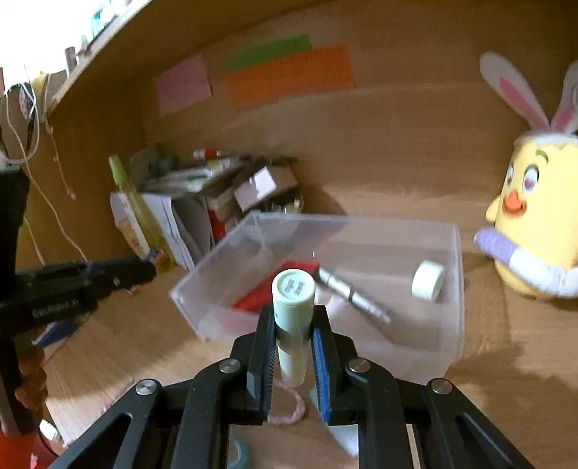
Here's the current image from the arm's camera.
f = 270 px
Input: What is the direct line distance between the white roll near column 427, row 280 and the spot at column 72, row 222?
Output: Roughly 580 millimetres.
Input: Tell me the distance between the camera and the spot at column 61, row 198.
Output: Its depth is about 367 millimetres.
Input: At what distance from the camera does the pale green tube near column 292, row 307 appear?
Output: Roughly 96 millimetres from the viewpoint.
Input: What's the z-distance of the pen-like tube near column 355, row 296 from the camera?
Output: That's 278 millimetres.
Input: What's the as-the-crow-flies distance from the pen-like tube near column 355, row 296 to the pale green tube near column 292, row 307?
Output: It comes to 199 millimetres.
Input: Identify whichever of the white roll near column 427, row 280 and the spot at column 461, row 221 lies farther from the camera.
Output: The spot at column 461, row 221 sits farther back.
Input: Compute the depth of the spot at column 72, row 222 in camera coordinates.
Output: Depth: 393 millimetres.
